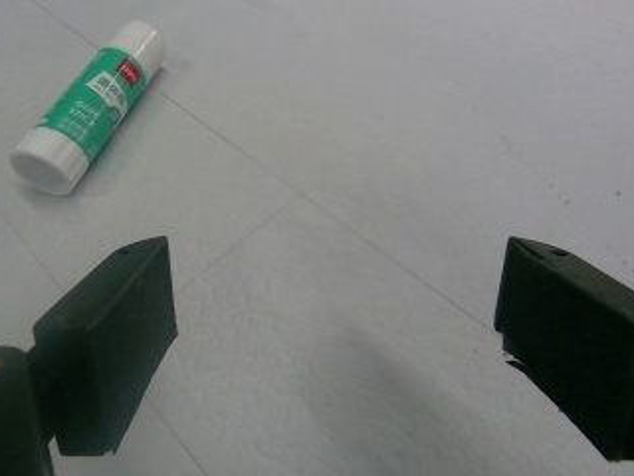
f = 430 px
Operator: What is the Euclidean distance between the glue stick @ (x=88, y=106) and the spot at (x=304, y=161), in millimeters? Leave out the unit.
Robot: 95
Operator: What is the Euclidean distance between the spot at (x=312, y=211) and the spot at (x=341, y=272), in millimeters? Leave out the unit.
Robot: 31
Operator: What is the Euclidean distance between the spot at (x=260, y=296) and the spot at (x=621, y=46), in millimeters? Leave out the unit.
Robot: 245
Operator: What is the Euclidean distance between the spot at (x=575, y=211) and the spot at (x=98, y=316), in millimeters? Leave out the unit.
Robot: 181
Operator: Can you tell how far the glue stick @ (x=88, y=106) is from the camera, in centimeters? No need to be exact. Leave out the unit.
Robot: 18
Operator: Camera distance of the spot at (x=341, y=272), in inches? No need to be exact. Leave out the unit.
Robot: 6
